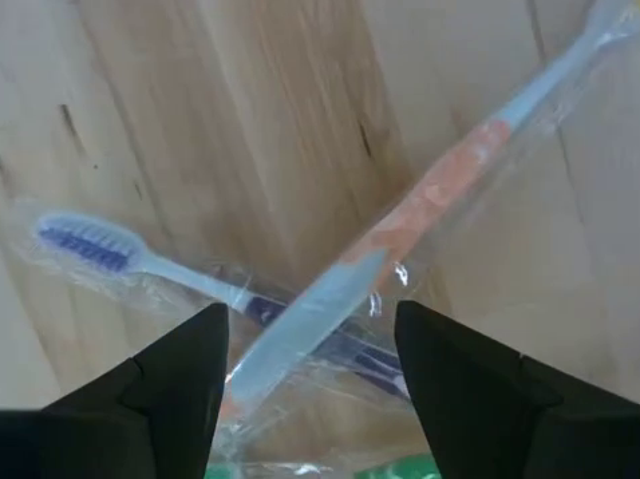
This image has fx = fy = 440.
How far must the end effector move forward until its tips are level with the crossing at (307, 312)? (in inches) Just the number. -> 0.5
